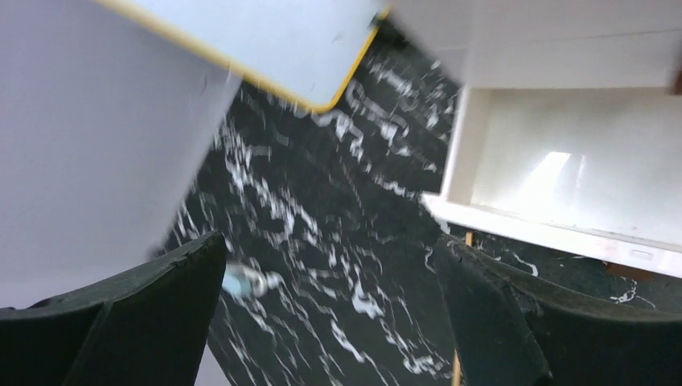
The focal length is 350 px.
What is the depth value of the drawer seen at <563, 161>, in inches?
11.1 in
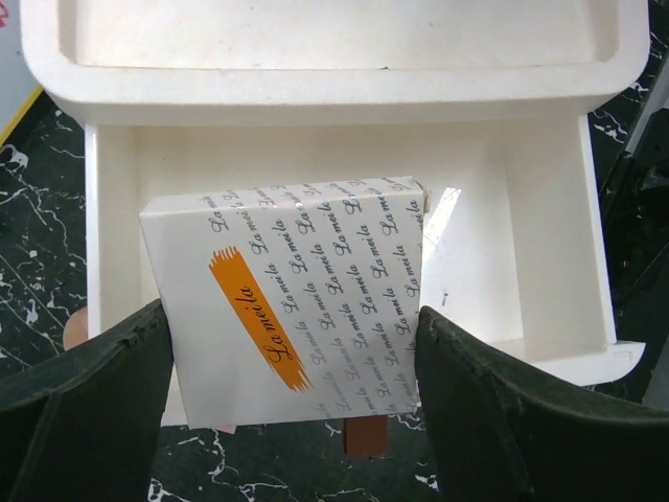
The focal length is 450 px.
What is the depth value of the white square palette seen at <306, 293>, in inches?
5.1 in
